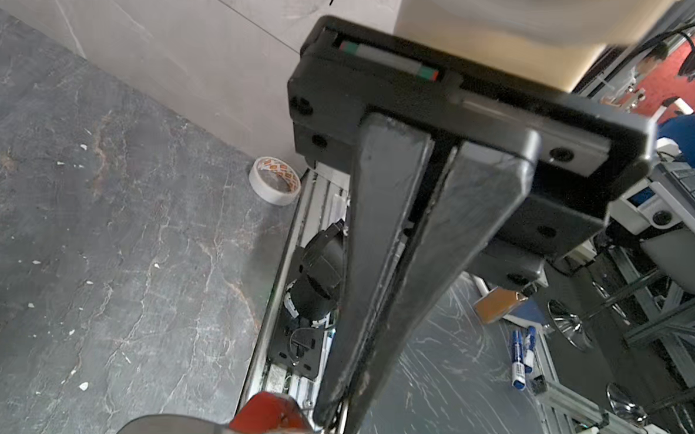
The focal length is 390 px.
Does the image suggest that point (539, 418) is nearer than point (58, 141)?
No

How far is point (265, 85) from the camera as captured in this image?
0.712 metres

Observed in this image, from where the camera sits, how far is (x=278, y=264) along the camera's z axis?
1.934 feet

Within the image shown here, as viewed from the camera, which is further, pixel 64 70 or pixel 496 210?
pixel 64 70

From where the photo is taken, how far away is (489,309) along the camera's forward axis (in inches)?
30.68

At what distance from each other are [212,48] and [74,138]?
278mm

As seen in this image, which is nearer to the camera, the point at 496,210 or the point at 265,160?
the point at 496,210

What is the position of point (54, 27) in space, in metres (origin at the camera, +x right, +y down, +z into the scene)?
(-0.534, -0.322, 0.674)

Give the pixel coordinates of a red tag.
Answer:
(266, 413)

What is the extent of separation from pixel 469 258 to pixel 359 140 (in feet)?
0.131

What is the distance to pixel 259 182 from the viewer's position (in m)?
0.664

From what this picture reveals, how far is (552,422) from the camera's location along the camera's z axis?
71.0 centimetres

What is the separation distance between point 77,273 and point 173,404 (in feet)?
0.577

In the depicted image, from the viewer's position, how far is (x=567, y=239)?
0.138 m

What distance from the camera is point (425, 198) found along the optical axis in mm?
123

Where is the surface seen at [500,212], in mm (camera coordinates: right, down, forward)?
(37, -1, 103)

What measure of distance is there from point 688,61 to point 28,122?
2.644ft

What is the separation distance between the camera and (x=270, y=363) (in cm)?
47.6
